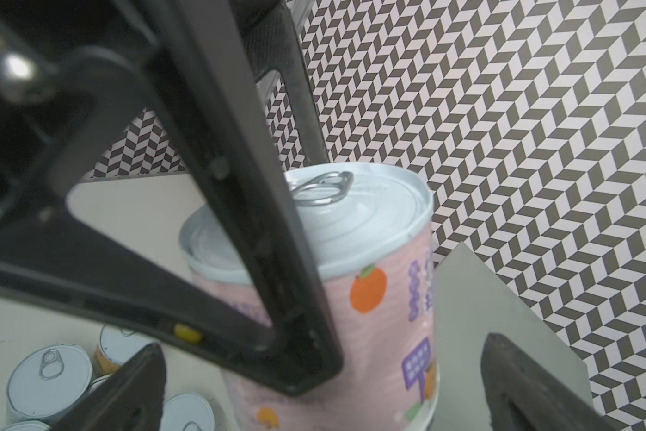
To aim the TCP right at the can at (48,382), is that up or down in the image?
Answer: down
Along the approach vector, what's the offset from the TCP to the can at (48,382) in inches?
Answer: 6.1
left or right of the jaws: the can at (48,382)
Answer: left
